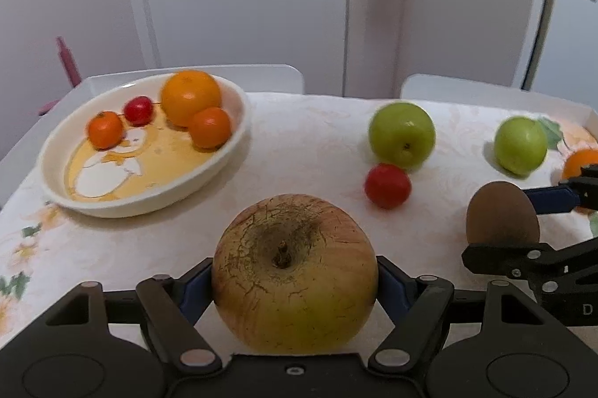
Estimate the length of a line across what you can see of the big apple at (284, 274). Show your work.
Physical size ≈ 6.4 cm
Opposite edges: (211, 274), (377, 274)
Size in pixels = 377 − 211 = 166 px
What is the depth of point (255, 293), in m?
0.112
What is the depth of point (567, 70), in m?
0.329
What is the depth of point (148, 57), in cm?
118.7
